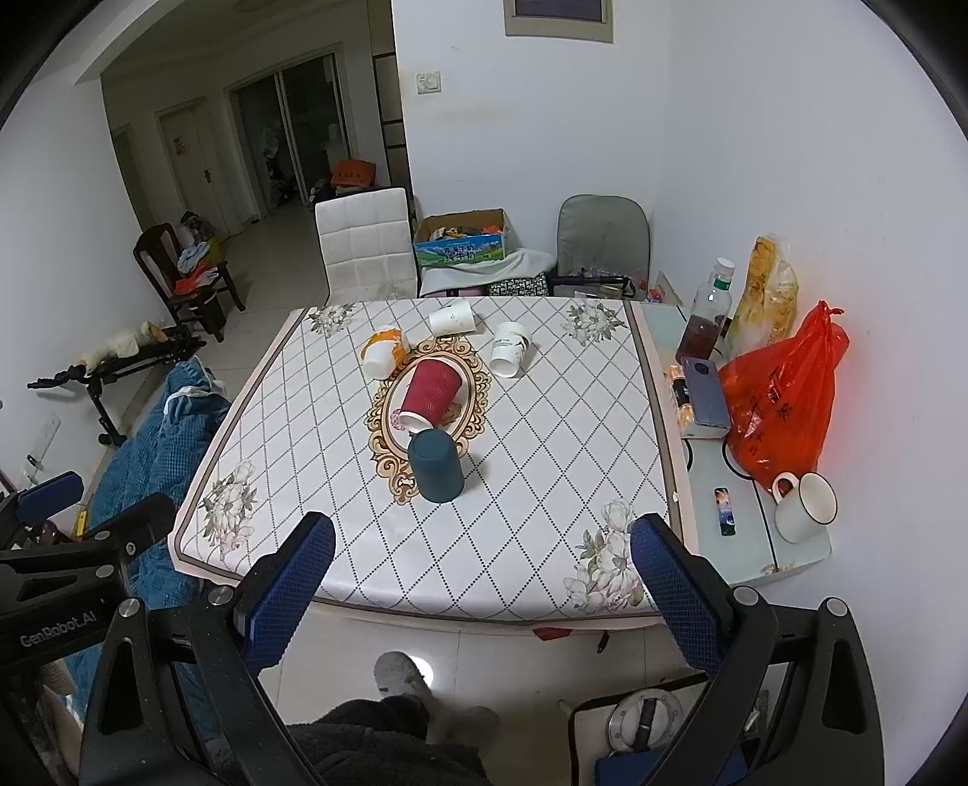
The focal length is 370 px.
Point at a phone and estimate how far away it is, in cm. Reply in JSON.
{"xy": [705, 393], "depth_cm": 57.7}
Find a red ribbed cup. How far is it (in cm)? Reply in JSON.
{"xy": [429, 389], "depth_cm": 61.1}
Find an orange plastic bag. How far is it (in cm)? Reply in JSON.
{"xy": [781, 399], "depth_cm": 45.3}
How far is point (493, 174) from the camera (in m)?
1.301
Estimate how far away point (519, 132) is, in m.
1.147
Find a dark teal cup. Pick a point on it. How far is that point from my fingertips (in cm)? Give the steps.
Where the fingertips would meet: pixel (484, 513), depth ≈ 12.9 cm
Dark teal cup: pixel (435, 466), depth ≈ 48.4 cm
Ahead = object depth - fingertip depth = 48.4 - 12.9 = 35.5 cm
Right of the fingertips ≈ -6.2 cm
Down from the fingertips ≈ 3.6 cm
Distance = √(ahead² + right² + down²) = √(35.5² + (-6.2)² + 3.6²) = 36.2 cm
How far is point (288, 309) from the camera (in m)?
2.331
